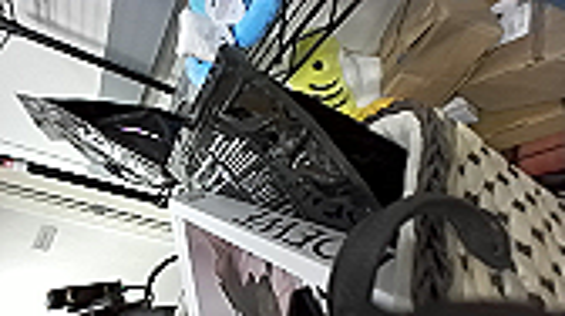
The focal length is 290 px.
distance camera to the point at (31, 82) (centimetres): 91.6
3D dist the point at (42, 79) to the point at (31, 82) (centimetres): 5.1
the point at (42, 79) depth estimate (centimetres): 89.7
